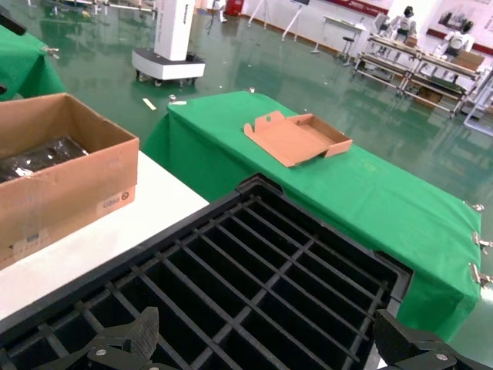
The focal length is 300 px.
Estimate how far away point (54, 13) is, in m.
4.394
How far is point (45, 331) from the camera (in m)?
0.321
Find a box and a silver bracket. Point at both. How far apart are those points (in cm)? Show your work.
Box: at (64, 196), depth ≈ 50.4 cm
Silver bracket: at (476, 239), depth ≈ 103.7 cm
Offset across the image ≈ 111.6 cm
Depth offset = 103.7 - 50.4 = 53.3 cm
Total distance = √(offset across the image² + depth offset²) = √(111.6² + 53.3²) = 123.7 cm
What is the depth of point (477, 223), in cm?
114.2
